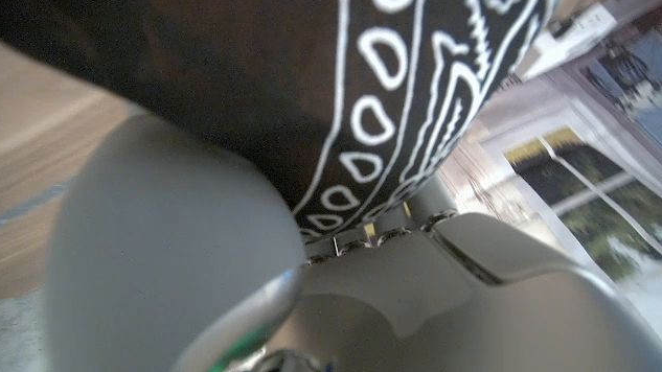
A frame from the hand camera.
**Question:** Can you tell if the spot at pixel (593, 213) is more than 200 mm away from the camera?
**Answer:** Yes

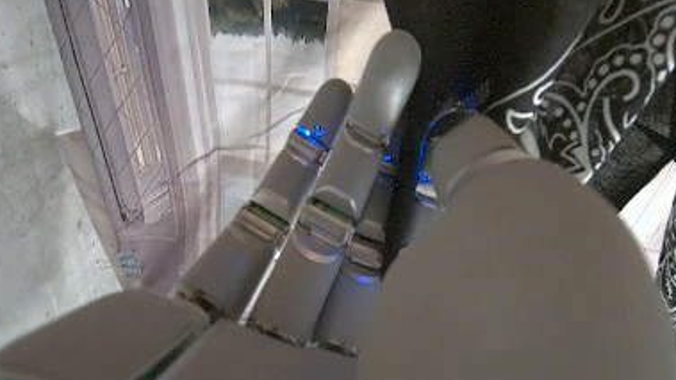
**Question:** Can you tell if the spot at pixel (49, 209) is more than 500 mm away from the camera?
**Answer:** Yes

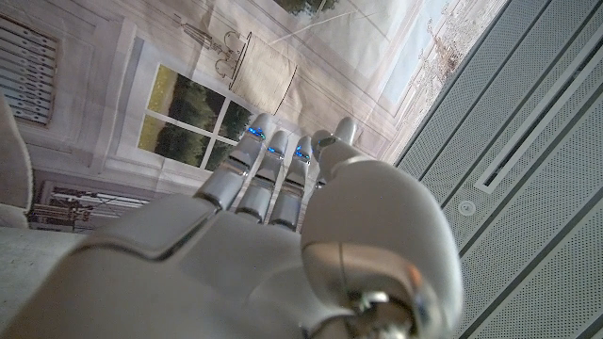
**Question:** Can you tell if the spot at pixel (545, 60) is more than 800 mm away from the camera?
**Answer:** Yes

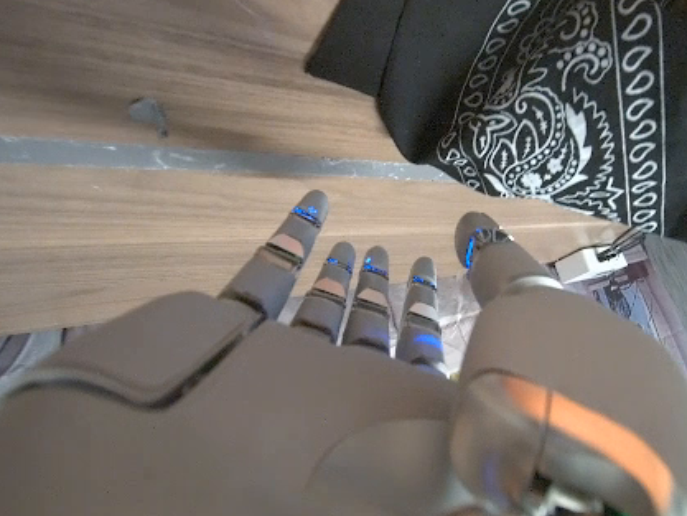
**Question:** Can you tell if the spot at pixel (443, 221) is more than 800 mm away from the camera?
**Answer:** No

